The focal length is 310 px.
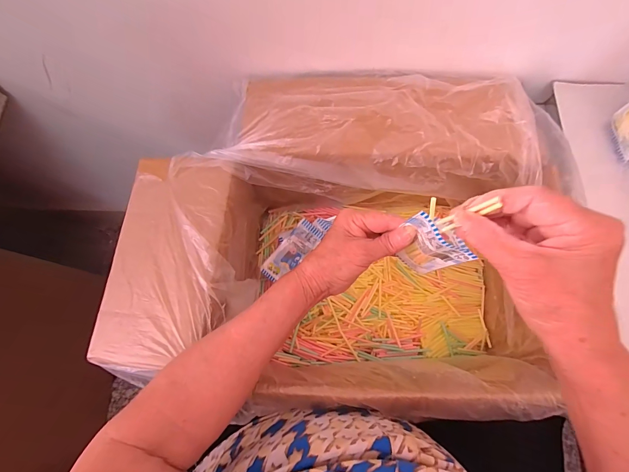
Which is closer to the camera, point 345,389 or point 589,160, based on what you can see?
point 345,389

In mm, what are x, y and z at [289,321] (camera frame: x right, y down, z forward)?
(-24, 83, 305)

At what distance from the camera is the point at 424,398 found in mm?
308

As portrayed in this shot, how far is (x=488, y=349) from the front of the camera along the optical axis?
485 mm

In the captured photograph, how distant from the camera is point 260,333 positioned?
0.950 feet

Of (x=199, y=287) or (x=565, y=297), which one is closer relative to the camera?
(x=565, y=297)

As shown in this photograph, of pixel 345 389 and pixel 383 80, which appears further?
pixel 383 80

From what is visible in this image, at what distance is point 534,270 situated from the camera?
7.78 inches

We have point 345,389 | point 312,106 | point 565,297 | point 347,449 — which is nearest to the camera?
point 565,297

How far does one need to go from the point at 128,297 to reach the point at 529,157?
0.474m

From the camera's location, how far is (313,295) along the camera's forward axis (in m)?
0.312

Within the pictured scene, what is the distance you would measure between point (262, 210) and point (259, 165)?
0.130m

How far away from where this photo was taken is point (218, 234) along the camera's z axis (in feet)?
1.145

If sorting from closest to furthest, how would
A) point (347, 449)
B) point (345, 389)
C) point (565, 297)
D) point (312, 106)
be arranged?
point (565, 297), point (347, 449), point (345, 389), point (312, 106)

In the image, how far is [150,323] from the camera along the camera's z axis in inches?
12.88

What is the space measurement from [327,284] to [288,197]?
0.218m

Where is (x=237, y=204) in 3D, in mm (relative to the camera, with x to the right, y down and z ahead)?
(-95, -39, 386)

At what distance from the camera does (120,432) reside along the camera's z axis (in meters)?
0.241

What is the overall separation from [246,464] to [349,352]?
0.227 meters

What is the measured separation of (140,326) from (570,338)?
368 millimetres

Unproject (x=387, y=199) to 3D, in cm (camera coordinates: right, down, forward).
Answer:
(11.5, -5.7, 49.5)

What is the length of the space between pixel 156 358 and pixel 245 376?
107 mm

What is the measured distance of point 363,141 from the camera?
1.158ft
